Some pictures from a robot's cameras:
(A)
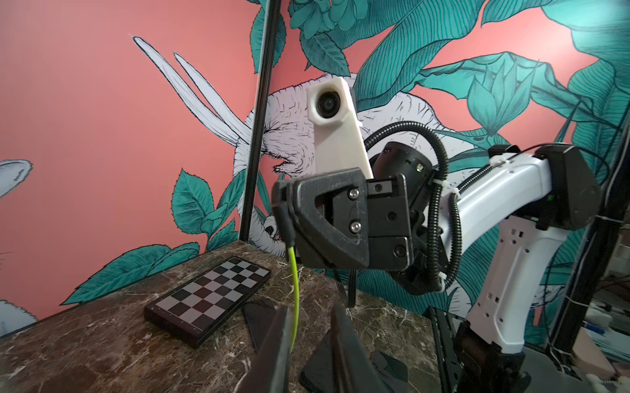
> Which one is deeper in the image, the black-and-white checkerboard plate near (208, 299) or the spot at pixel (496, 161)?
The black-and-white checkerboard plate near (208, 299) is farther.
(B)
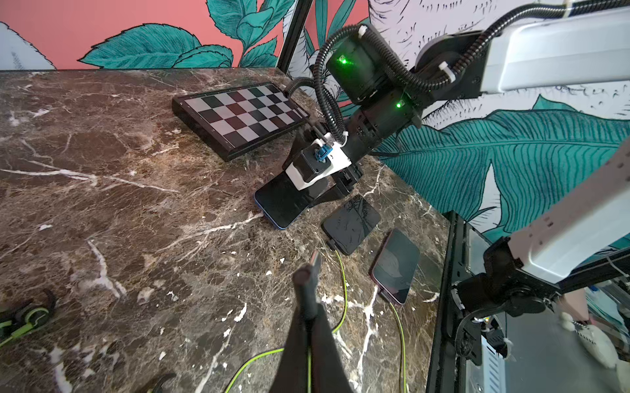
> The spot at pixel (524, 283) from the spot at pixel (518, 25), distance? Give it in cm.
About 32.9 centimetres, straight-line.
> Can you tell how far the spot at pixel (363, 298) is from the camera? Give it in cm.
34.8 centimetres, roughly.
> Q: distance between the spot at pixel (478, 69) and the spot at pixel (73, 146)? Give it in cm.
About 49.2 centimetres apart.
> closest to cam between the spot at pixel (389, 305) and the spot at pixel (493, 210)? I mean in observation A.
The spot at pixel (493, 210), by the look of it.
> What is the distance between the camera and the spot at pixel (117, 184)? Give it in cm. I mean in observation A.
51.4 centimetres or so.
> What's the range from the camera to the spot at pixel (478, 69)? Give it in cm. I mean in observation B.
The spot at pixel (478, 69) sits about 22.4 centimetres away.
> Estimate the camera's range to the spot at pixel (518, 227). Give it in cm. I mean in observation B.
Close to 60.2 centimetres.
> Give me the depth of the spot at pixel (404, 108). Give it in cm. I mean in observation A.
Around 66.6 centimetres.
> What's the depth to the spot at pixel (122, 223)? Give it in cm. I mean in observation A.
Roughly 54.0 centimetres from the viewpoint.
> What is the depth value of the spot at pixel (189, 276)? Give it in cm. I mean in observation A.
It's about 62.0 centimetres away.
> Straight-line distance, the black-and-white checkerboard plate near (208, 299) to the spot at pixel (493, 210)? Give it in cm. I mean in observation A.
Close to 55.6 centimetres.
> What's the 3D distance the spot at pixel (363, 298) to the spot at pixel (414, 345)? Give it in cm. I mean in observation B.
About 9.9 centimetres.
